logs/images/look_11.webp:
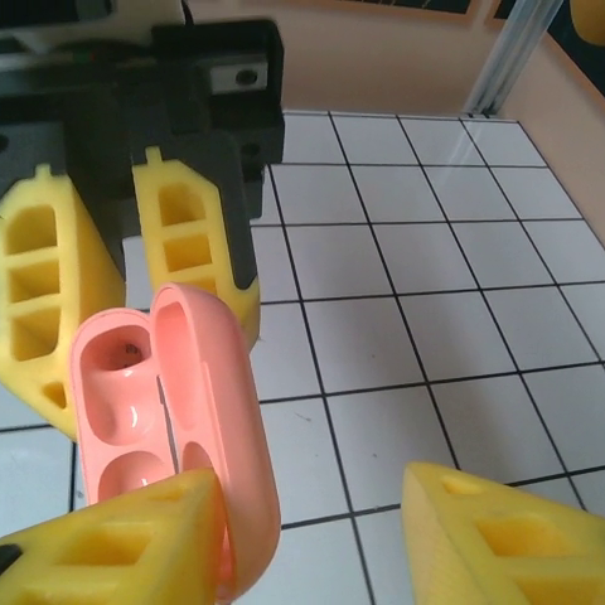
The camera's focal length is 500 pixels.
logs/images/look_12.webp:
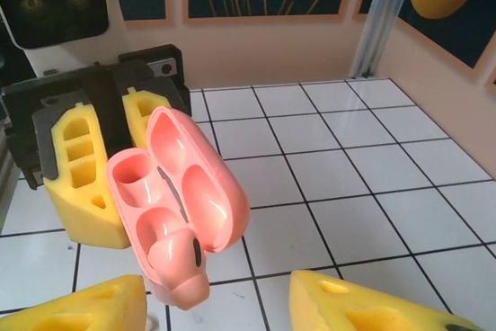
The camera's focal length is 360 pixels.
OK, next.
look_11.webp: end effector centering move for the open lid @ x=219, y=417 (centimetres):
left 1.5; up 1.9
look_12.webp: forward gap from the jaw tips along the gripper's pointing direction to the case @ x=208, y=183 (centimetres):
3.0
